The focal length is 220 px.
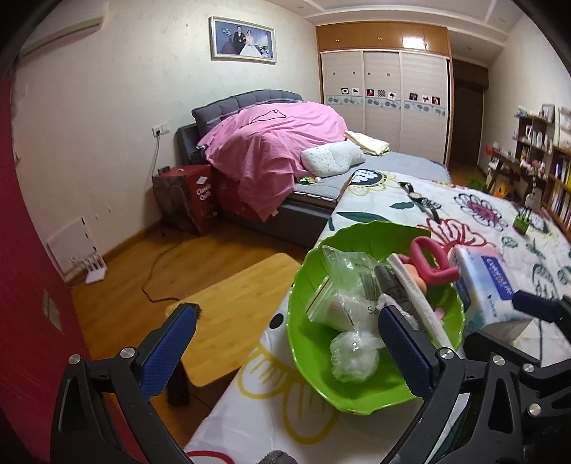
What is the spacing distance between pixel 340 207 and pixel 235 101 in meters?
2.10

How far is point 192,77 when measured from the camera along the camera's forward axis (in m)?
1.56

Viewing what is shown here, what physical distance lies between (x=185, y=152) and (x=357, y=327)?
6.778ft

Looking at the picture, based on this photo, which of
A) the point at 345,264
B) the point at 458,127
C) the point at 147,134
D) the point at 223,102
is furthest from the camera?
the point at 458,127

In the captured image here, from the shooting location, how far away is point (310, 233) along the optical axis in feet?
4.55

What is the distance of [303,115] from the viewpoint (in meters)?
1.82

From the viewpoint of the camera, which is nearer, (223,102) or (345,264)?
(345,264)

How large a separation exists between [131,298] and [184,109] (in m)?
1.72

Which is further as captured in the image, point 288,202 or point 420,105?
point 420,105

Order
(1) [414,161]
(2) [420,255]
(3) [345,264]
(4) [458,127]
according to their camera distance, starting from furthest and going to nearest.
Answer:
1. (4) [458,127]
2. (1) [414,161]
3. (2) [420,255]
4. (3) [345,264]

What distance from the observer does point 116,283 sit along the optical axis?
49.88 inches

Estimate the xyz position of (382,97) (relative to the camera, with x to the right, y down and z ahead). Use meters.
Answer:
(1.606, -2.405, 2.829)

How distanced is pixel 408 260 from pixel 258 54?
3042 millimetres

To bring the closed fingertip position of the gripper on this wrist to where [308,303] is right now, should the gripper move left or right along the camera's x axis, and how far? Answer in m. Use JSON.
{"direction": "right", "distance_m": 0.020}

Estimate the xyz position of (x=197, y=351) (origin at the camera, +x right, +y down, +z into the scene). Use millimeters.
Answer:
(-287, 352, 602)

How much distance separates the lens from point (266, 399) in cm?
15.3

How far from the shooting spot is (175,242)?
1.66m

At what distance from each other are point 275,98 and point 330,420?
113.88 inches

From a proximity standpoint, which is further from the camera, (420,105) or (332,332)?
(420,105)

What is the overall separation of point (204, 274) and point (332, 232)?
1.18 metres

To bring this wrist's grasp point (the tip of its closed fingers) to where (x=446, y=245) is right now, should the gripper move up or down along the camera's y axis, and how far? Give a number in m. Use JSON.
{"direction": "up", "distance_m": 0.030}

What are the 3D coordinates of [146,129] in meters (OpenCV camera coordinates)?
(-1.218, -0.986, 1.441)

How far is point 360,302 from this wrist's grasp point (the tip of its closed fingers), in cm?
7.4

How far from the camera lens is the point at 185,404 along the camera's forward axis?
65.1 cm

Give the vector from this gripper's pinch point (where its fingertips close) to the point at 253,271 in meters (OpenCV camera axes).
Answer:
(-0.139, 0.087, 0.788)

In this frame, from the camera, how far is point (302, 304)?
0.663 feet

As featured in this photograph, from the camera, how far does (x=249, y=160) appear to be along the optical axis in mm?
1388
